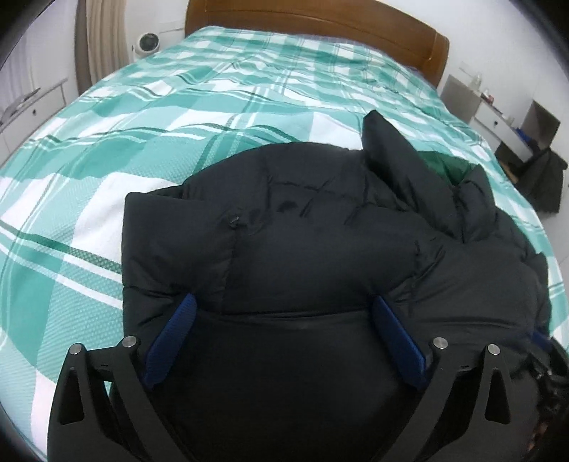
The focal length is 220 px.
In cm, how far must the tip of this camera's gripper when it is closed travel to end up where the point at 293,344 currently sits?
4.1

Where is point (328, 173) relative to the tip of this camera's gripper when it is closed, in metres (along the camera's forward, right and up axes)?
(0.019, 0.032, 0.078)

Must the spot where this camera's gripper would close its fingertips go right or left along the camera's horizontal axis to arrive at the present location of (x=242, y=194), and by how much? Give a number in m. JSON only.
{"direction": "left", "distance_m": 0.024}

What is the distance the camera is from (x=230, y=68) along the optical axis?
0.453 m

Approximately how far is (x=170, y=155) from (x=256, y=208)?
0.127 m

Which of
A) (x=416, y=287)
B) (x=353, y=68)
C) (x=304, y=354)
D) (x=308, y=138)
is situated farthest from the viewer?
(x=353, y=68)

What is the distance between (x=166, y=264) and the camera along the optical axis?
97 millimetres

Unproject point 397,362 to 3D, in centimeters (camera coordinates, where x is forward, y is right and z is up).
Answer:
(7.2, 4.8, -5.4)

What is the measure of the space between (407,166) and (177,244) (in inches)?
6.97

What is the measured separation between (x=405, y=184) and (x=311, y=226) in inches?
3.89

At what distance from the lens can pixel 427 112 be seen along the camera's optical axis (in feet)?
2.151

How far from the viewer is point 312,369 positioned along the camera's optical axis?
85 mm

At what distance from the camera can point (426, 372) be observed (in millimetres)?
54

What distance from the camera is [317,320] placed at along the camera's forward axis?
4.06 inches

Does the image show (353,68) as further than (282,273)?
Yes

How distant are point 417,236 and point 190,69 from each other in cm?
59.4

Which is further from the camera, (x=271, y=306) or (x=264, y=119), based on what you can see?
(x=264, y=119)

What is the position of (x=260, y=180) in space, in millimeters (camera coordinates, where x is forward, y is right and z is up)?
(132, -14, 34)

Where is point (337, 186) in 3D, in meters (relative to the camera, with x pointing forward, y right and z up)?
(0.145, 0.037, 0.033)

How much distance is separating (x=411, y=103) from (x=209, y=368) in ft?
3.341

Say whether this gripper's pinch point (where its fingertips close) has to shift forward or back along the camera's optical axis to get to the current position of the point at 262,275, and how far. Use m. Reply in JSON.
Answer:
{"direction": "back", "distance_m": 0.030}

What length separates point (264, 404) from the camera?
0.070m

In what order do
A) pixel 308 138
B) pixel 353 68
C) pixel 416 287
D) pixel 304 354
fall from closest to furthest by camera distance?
pixel 304 354 < pixel 416 287 < pixel 308 138 < pixel 353 68

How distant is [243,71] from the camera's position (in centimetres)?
45.2

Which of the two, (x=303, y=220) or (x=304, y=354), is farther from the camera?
(x=303, y=220)

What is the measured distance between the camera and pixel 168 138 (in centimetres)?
19.7
